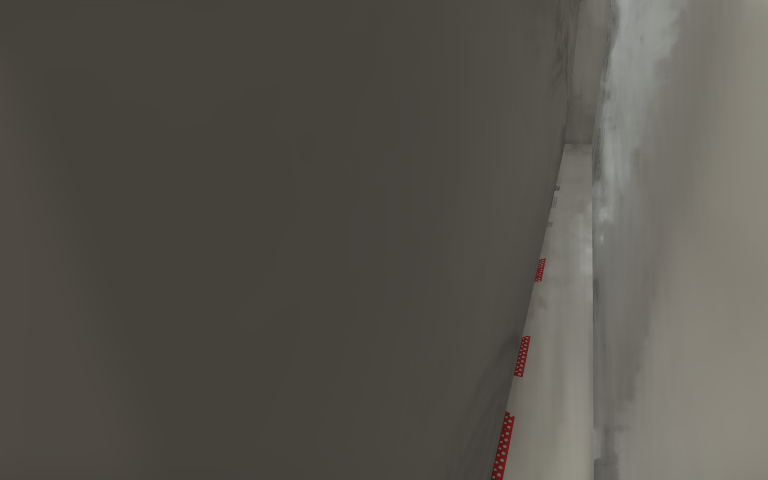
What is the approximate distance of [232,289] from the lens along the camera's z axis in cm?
10.0

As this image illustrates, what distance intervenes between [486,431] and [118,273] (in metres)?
0.61

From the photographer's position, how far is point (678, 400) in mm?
301

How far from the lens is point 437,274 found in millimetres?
264

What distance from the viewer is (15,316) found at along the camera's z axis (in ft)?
0.20

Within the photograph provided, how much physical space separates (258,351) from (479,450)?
51.8 cm

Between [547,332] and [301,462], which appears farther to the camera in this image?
[547,332]

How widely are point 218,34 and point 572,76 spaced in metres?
2.93

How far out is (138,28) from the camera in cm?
7.2

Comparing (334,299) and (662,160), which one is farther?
(662,160)

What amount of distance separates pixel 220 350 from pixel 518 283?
74.9 centimetres

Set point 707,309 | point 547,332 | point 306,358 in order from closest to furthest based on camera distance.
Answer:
point 306,358 < point 707,309 < point 547,332

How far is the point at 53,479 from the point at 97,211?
0.04m

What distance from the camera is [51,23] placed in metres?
0.06

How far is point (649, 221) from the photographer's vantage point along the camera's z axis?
48.6cm

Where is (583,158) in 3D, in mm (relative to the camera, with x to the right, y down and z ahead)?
(1163, -475, 2414)

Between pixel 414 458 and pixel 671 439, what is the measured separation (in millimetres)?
198

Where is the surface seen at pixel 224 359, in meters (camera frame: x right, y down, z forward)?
(-0.039, 0.029, 0.100)

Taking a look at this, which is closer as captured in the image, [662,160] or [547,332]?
[662,160]

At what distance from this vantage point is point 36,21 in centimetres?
5.9

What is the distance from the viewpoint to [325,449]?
0.15m

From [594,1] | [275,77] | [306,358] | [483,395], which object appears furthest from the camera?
[594,1]

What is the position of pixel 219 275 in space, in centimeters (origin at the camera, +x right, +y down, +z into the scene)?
(-3.8, 0.8, 9.6)
